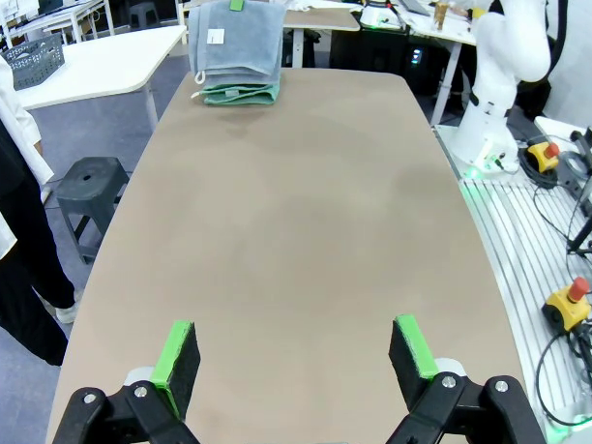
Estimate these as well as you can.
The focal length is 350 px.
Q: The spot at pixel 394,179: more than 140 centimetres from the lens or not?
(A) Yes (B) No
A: B
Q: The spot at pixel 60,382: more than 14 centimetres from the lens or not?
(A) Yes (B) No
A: A
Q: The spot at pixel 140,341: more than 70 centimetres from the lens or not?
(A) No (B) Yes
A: A
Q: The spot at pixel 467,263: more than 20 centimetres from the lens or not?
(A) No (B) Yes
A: B
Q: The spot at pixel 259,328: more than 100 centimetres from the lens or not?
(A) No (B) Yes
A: A
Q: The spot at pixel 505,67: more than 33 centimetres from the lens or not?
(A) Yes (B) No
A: A
